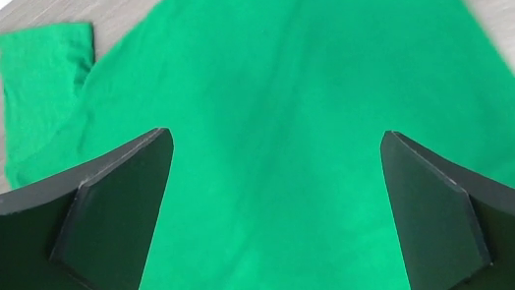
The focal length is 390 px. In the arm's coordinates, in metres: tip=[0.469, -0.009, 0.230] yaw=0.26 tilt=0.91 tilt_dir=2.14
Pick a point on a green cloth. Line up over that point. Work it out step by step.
Green cloth: at (319, 33)
Spot straight below the gripper: (362, 108)
Offset right in the picture: about -0.041 m
Offset up in the picture: about 0.069 m
Picture right, in the arm's axes = (cos(yaw), sin(yaw)) = (cos(0.26), sin(0.26)) = (0.966, 0.257)
Picture up, in the arm's axes = (-sin(yaw), cos(yaw)) = (-0.257, 0.966)
Move = offset right * picture right + offset up * picture up = -0.041 * (0.966, 0.257) + 0.069 * (-0.257, 0.966) = (-0.057, 0.056) m
Target = tip + move = (0.469, -0.009) + (-0.057, 0.056) = (0.412, 0.047) m
Length of the move = sqrt((-0.057)^2 + 0.056^2) = 0.080 m
Lined up before moving (within 0.02 m)? 0.080 >= 0.02, so no
